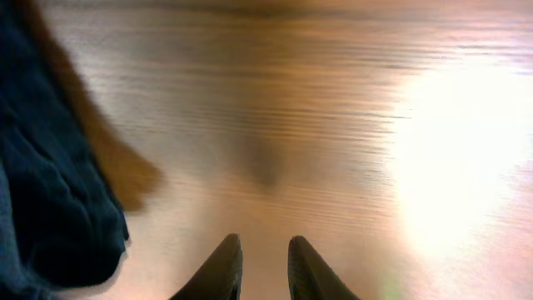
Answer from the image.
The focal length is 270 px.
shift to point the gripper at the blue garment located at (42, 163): 9.4 centimetres to the left and 1.8 centimetres up
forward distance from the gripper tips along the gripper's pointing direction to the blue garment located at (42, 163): 2.8 centimetres
